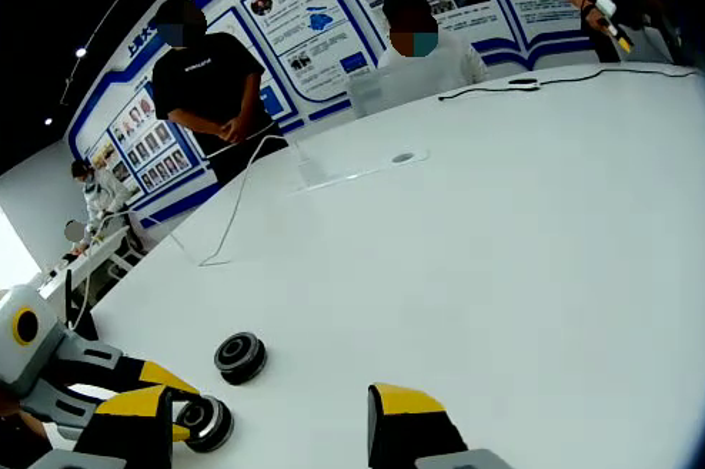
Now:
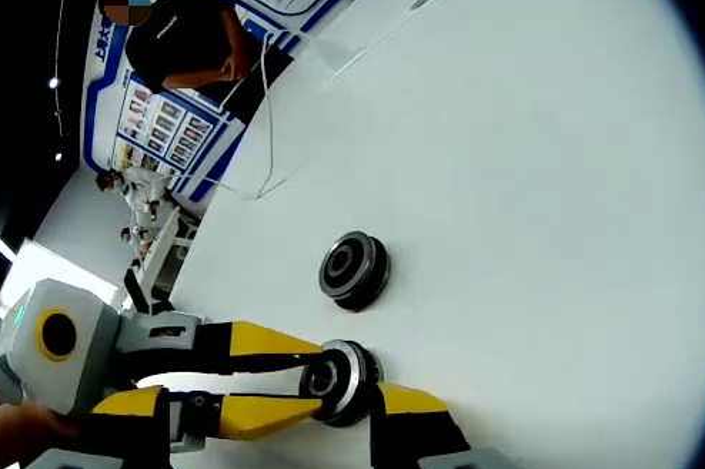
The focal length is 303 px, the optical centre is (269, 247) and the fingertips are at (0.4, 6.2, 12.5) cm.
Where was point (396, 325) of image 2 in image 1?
[254, 403]
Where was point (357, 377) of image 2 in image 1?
[214, 422]
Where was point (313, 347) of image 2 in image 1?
[196, 392]
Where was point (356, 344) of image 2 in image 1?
[222, 403]
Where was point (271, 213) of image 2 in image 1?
[204, 284]
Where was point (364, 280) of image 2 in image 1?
[244, 366]
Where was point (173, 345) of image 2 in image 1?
[100, 364]
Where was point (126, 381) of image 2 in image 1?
[59, 380]
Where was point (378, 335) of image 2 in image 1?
[240, 404]
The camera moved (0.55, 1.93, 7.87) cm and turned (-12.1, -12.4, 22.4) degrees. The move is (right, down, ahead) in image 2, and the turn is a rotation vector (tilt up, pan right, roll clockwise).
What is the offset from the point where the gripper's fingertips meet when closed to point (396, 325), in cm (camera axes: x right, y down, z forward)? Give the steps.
In image 1: (254, 403)
Lens distortion: too large to triangulate
Depth: about 13.7 cm
Right of the camera: about 6.2 cm
Down from the camera: about 3.9 cm
Offset = (right, down, depth) - fingertips = (6.2, 3.9, 13.7) - (0.4, 6.2, 12.5) = (5.8, -2.3, 1.2) cm
Between the fingers? no
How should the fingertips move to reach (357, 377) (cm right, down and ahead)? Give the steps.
In image 1: (214, 422)
Lens distortion: too large to triangulate
Depth: about 11.8 cm
Right of the camera: about 3.8 cm
Down from the camera: about 5.6 cm
Offset = (right, down, depth) - fingertips = (3.8, 5.6, 11.8) - (0.4, 6.2, 12.5) = (3.4, -0.6, -0.7) cm
Between the fingers? maybe
